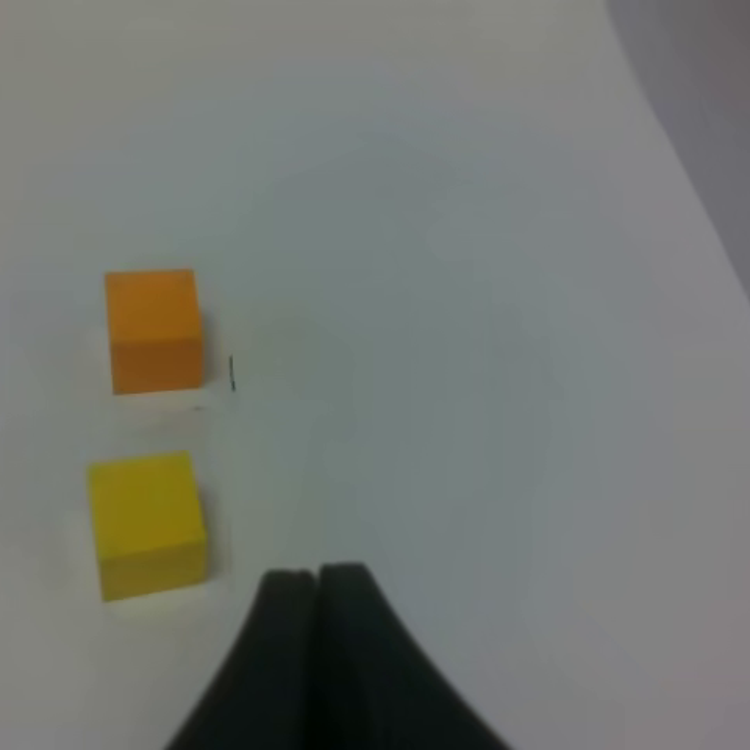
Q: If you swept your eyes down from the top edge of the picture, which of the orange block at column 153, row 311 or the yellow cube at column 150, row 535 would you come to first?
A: The orange block
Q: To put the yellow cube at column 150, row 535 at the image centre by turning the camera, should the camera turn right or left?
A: Left
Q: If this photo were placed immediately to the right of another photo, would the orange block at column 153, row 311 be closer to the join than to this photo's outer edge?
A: Yes
